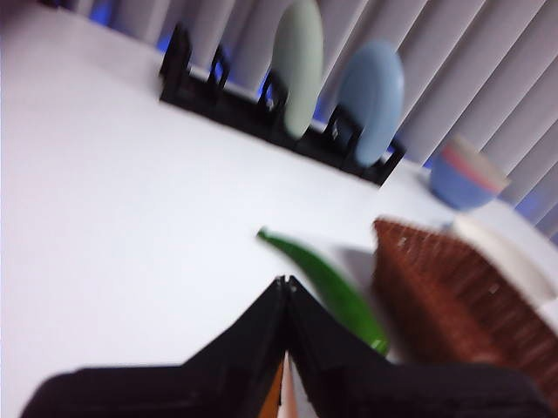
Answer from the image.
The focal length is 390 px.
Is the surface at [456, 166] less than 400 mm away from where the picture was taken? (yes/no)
No

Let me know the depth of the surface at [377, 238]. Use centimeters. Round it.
40 cm

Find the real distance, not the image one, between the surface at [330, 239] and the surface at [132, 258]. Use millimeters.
242 mm

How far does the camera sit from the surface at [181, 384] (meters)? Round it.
0.05 m

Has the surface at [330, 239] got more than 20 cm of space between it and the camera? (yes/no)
Yes

